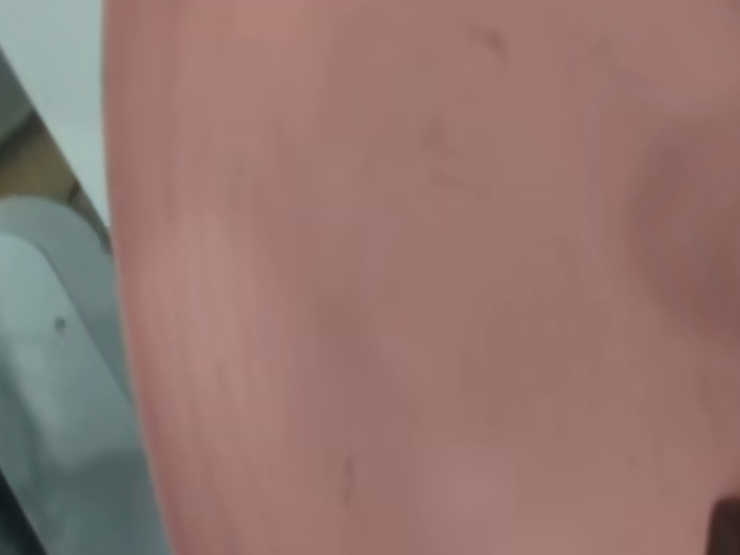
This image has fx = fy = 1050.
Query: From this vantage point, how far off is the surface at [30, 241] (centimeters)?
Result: Its depth is about 71.5 cm.
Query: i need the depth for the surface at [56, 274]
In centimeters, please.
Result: The depth is 70.9 cm.
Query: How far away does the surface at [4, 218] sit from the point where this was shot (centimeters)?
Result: Roughly 72.6 cm.
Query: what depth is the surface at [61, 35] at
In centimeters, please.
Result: Roughly 34.5 cm.
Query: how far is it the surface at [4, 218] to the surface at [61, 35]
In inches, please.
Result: My estimate is 16.2 in.
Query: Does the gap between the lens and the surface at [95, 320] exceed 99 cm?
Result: no
